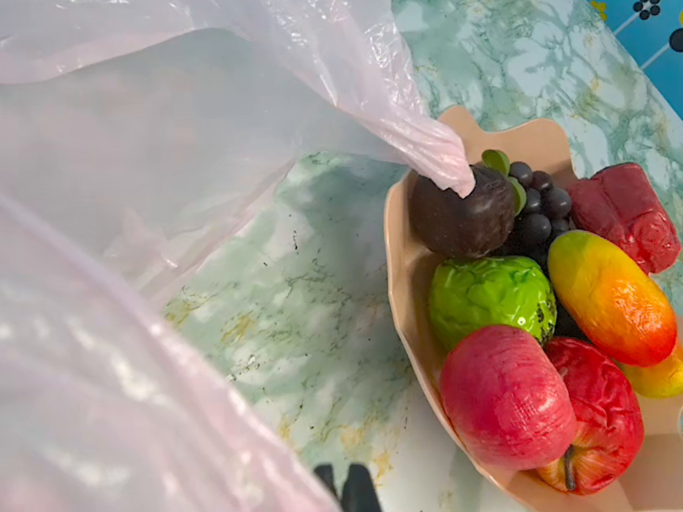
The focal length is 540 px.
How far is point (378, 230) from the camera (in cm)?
37.4
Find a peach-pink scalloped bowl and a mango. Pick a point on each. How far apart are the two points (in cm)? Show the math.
Peach-pink scalloped bowl: pixel (661, 484), depth ~ 31.5 cm
Mango: pixel (613, 298), depth ~ 29.9 cm
Offset across the image ~ 11.0 cm
Depth offset = 31.5 - 29.9 = 1.6 cm
Distance = sqrt(offset across the image**2 + depth offset**2) = sqrt(11.0**2 + 1.6**2) = 11.1 cm
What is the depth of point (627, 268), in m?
0.30
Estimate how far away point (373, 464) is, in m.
0.30
